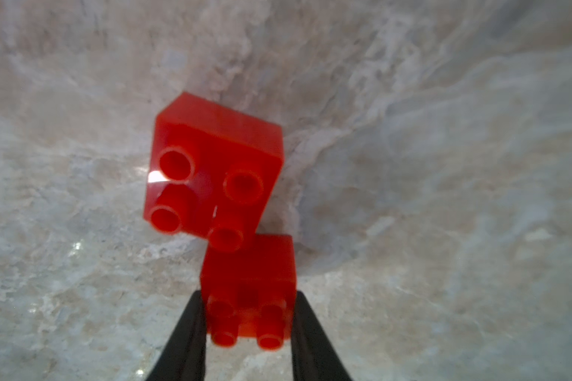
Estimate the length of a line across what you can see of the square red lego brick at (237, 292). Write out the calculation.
Physical span ≈ 3.0 cm
Opposite edges: (201, 292), (295, 292)
Span in the image = 295 − 201 = 94 px
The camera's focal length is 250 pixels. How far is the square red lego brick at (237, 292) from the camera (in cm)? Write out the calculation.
Depth = focal length × physical span / span in the image = 250 × 3.0 / 94 = 8.0 cm
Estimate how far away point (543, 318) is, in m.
0.106
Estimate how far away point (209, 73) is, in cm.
7.1
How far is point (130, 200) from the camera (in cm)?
9.4
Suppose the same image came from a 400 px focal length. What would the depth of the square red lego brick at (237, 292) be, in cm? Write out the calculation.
Depth = focal length × physical span / span in the image = 400 × 3.0 / 94 = 12.8 cm
